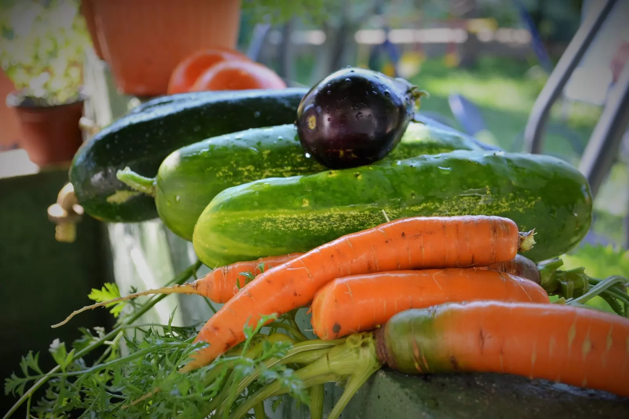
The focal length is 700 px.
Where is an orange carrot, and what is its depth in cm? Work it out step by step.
Position in the image: (358, 261)
Edges: (199, 331), (511, 221)
Size in the image = √((511 − 199)² + (331 − 221)²) = 331 px
Actual size ≈ 16.1 cm
Distance from the camera = focal length × actual size / size in the image = 700 × 16.1 / 331 = 34.0 cm
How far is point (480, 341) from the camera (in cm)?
30.8
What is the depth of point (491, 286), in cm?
33.2
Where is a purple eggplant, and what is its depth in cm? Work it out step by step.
Position in the image: (355, 116)
Edges: (300, 139), (423, 91)
Size in the image = √((423 − 300)² + (139 − 91)²) = 132 px
Actual size ≈ 7.3 cm
Distance from the camera = focal length × actual size / size in the image = 700 × 7.3 / 132 = 38.7 cm
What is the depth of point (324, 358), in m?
0.319
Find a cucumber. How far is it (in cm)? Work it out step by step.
Position in the image: (400, 197)
Edges: (199, 219), (589, 188)
Size in the image = √((589 − 199)² + (219 − 188)²) = 391 px
Actual size ≈ 21.1 cm
Distance from the camera = focal length × actual size / size in the image = 700 × 21.1 / 391 = 37.8 cm
